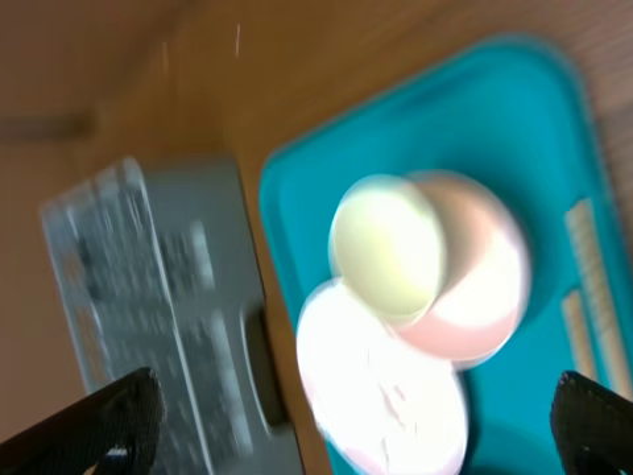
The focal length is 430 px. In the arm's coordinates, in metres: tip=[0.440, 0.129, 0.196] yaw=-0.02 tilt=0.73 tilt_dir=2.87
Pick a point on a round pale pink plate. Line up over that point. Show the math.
Round pale pink plate: at (383, 391)
Where the gripper would land: (587, 231)
Gap right in the picture ≈ -0.141 m
Gap up in the picture ≈ -0.169 m
Picture right, in the arm's axes = (cos(yaw), sin(yaw)) = (cos(-0.02), sin(-0.02)) = (1.000, -0.020)
Picture up, in the arm's axes = (-sin(yaw), cos(yaw)) = (0.020, 1.000)
Move = gap right × picture right + gap up × picture up = -0.141 × (1.000, -0.020) + (-0.169) × (0.020, 1.000) = (-0.144, -0.166) m
New position = tip + move = (0.440, 0.129) + (-0.144, -0.166) = (0.296, -0.037) m
Distance to move = √((-0.144)² + (-0.166)²) = 0.220 m
Lined up to begin with (within 0.02 m)? 0.220 ≥ 0.02, so no
